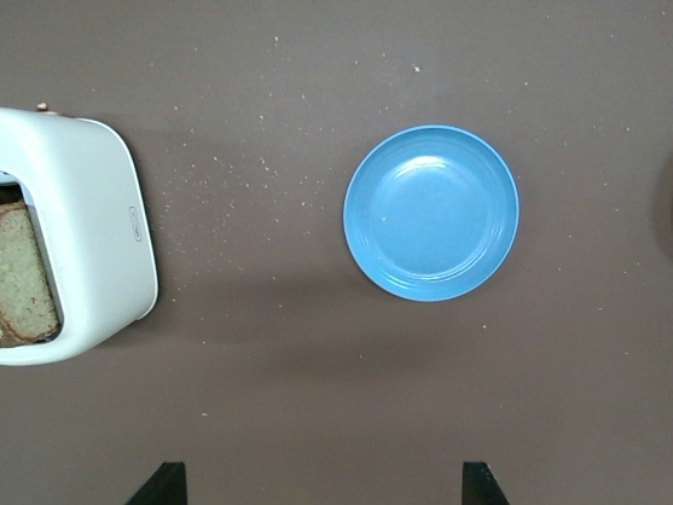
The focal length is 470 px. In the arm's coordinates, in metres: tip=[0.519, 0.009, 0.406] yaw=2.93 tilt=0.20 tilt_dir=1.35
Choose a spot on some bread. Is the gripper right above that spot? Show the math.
Bread: pixel (9, 299)
Where the gripper would land: (347, 250)
Gap right in the picture ≈ -0.255 m
Gap up in the picture ≈ 0.009 m (as if seen from straight overhead; perspective puts the point's pixel below the landing spot)
Picture right, in the arm's axes = (cos(yaw), sin(yaw)) = (cos(2.93), sin(2.93)) = (-0.978, 0.210)
Picture up, in the arm's axes = (-sin(yaw), cos(yaw)) = (-0.210, -0.978)
Move = gap right · picture right + gap up · picture up = -0.255 · (-0.978, 0.210) + 0.009 · (-0.210, -0.978) = (0.247, -0.062) m
Goal = tip + move = (0.519, 0.009) + (0.247, -0.062) = (0.766, -0.053) m
Length of the move = √(0.247² + (-0.062)²) = 0.255 m
Lined up (within 0.02 m)? 0.255 ≥ 0.02, so no
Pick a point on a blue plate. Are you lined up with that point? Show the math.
Blue plate: pixel (430, 208)
Where the gripper would land: (347, 250)
Gap right in the picture ≈ 0.098 m
Gap up in the picture ≈ 0.048 m
Picture right, in the arm's axes = (cos(yaw), sin(yaw)) = (cos(2.93), sin(2.93)) = (-0.978, 0.210)
Picture up, in the arm's axes = (-sin(yaw), cos(yaw)) = (-0.210, -0.978)
Move = gap right · picture right + gap up · picture up = 0.098 · (-0.978, 0.210) + 0.048 · (-0.210, -0.978) = (-0.106, -0.026) m
Goal = tip + move = (0.519, 0.009) + (-0.106, -0.026) = (0.413, -0.017) m
Length of the move = √((-0.106)² + (-0.026)²) = 0.109 m
Lined up (within 0.02 m)? 0.109 ≥ 0.02, so no
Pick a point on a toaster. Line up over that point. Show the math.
Toaster: pixel (68, 166)
Where the gripper would land: (347, 250)
Gap right in the picture ≈ -0.236 m
Gap up in the picture ≈ 0.105 m
Picture right, in the arm's axes = (cos(yaw), sin(yaw)) = (cos(2.93), sin(2.93)) = (-0.978, 0.210)
Picture up, in the arm's axes = (-sin(yaw), cos(yaw)) = (-0.210, -0.978)
Move = gap right · picture right + gap up · picture up = -0.236 · (-0.978, 0.210) + 0.105 · (-0.210, -0.978) = (0.209, -0.152) m
Goal = tip + move = (0.519, 0.009) + (0.209, -0.152) = (0.728, -0.143) m
Length of the move = √(0.209² + (-0.152)²) = 0.258 m
Lined up before the move (within 0.02 m)? 0.258 ≥ 0.02, so no
